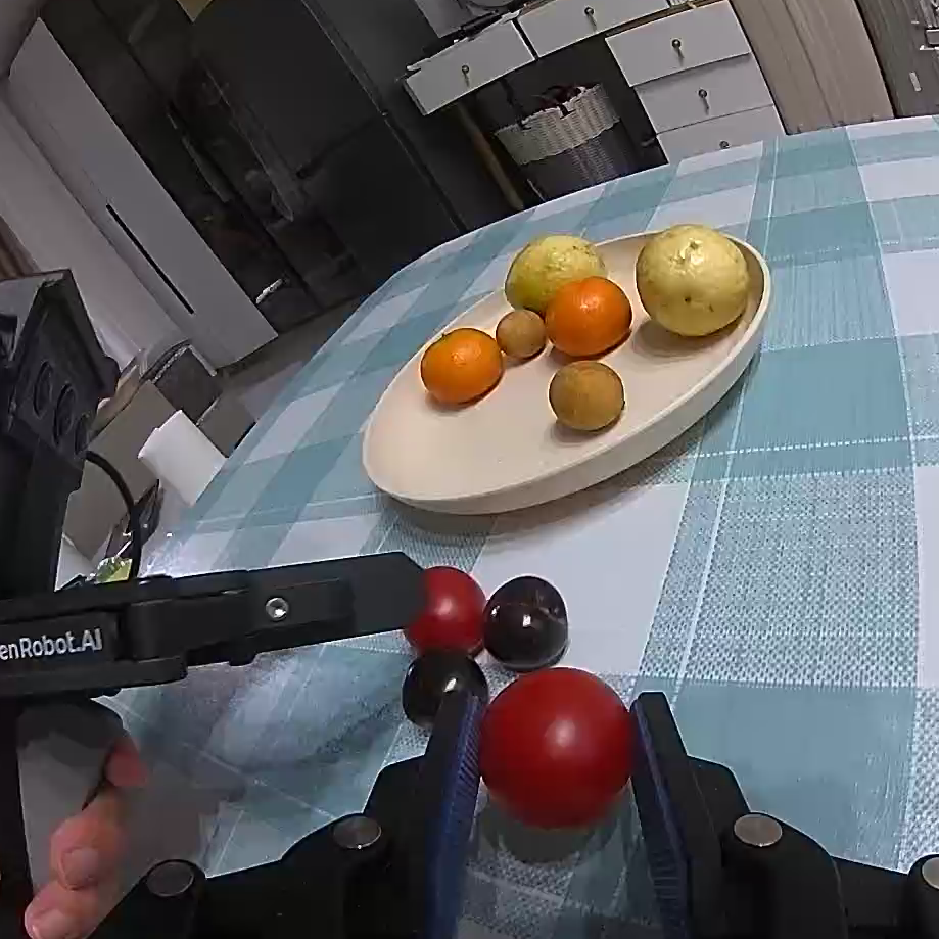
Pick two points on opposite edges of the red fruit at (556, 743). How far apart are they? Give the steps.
Real span ≈ 3.0 cm
Endpoints: (556, 668), (556, 827)
Apparent span = 827 − 668 = 159 px
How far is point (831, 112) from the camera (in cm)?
114.0
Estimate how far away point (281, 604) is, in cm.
13.3
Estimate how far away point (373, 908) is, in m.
0.07
